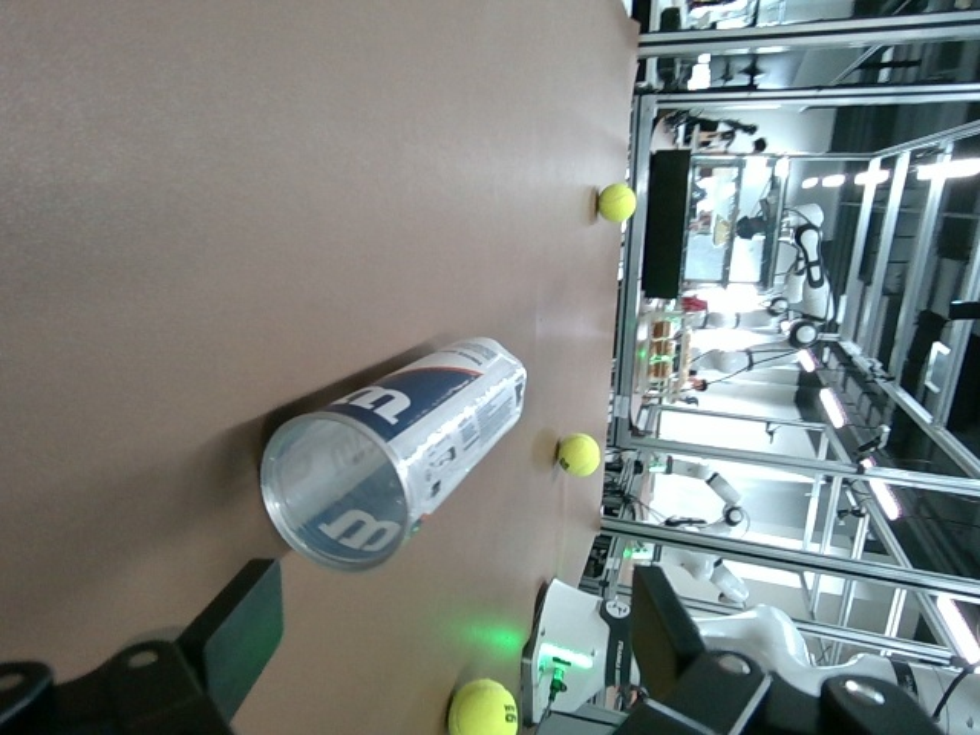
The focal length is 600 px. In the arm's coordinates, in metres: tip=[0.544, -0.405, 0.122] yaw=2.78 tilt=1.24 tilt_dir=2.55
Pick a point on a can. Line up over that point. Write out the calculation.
Can: at (356, 470)
Spot straight below the gripper: (125, 523)
Offset right in the picture ≈ 0.084 m
Offset up in the picture ≈ -0.014 m, after correcting for the viewing angle (in raw pixels, the point is above the landing spot)
Picture right, in the arm's axes = (cos(yaw), sin(yaw)) = (cos(2.78), sin(2.78)) = (-0.935, 0.354)
Picture up, in the arm's axes = (-sin(yaw), cos(yaw)) = (-0.354, -0.935)
Move = offset right × picture right + offset up × picture up = 0.084 × (-0.935, 0.354) + (-0.014) × (-0.354, -0.935) = (-0.074, 0.043) m
New position = tip + move = (0.544, -0.405) + (-0.074, 0.043) = (0.470, -0.362) m
Length of the move = √((-0.074)² + 0.043²) = 0.086 m
Lined up before moving (within 0.02 m)? 0.086 ≥ 0.02, so no
